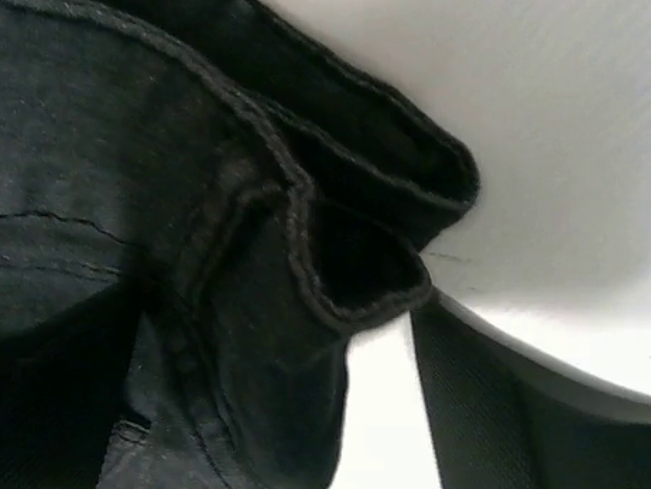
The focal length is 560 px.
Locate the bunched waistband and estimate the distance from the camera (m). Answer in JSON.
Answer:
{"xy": [269, 349], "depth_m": 0.110}

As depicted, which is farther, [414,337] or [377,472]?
[377,472]

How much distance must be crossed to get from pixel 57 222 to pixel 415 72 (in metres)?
0.08

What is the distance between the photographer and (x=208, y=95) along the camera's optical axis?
3.77 inches

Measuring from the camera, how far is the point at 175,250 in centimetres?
11.8

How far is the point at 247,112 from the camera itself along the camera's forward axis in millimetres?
97

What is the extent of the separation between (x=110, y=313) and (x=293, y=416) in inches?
1.85

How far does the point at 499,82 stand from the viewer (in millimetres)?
101

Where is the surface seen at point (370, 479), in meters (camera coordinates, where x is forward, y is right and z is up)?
(0.236, 0.019, -0.099)

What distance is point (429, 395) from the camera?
0.424 feet

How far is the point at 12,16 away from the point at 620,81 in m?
0.10

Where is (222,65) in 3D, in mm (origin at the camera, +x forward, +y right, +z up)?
(94, -18, 31)

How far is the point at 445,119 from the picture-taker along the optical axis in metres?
0.11

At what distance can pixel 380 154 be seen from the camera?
104 millimetres

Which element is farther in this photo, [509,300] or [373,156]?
[509,300]

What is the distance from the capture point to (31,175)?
0.11 metres

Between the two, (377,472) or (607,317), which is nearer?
(607,317)
